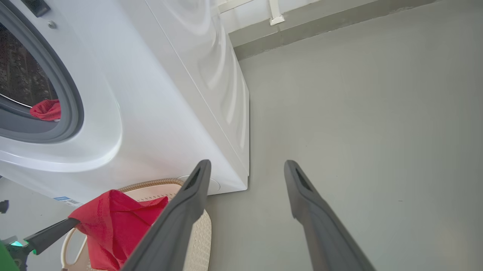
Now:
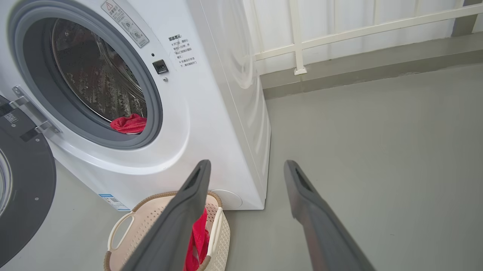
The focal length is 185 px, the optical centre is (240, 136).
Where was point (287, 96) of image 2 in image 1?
[264, 53]
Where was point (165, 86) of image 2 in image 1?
[56, 35]
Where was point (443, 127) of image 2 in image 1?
[445, 68]
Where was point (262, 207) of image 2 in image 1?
[244, 187]
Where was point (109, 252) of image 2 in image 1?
[65, 269]
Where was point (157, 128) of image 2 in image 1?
[78, 109]
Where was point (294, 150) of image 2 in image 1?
[277, 114]
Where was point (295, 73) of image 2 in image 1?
[271, 23]
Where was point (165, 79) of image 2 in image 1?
[52, 25]
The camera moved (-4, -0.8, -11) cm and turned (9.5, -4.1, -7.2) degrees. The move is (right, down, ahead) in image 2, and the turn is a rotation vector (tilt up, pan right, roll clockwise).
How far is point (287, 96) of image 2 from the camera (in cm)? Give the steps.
Same point in image 1: (264, 53)
Lens distortion: small
Corrected for the turn = (264, 53) rotated by (-9.5, 4.1, 7.2) degrees = (284, 91)
Shift in y = 91 - 96 = -5 px, too small to triangulate
Depth by eye ≈ 101.7 cm
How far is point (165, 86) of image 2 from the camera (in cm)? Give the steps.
Same point in image 1: (56, 35)
Lens distortion: too large to triangulate
Depth by eye ≈ 33.9 cm
